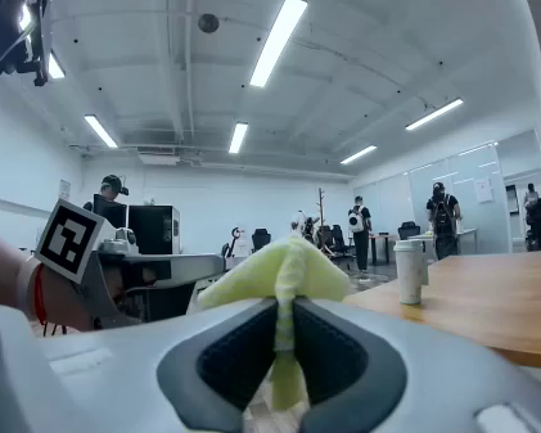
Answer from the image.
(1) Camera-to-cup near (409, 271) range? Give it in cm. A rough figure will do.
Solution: 48
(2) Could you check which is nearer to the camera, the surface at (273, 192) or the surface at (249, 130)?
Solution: surface at (249, 130)
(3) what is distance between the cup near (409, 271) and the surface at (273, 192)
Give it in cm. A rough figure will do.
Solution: 522
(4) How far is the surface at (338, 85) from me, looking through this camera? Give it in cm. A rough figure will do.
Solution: 321
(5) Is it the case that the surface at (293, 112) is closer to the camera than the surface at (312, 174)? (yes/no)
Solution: Yes.
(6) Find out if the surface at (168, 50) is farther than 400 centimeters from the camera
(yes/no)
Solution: No.
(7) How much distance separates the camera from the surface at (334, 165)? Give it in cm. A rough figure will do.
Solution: 591
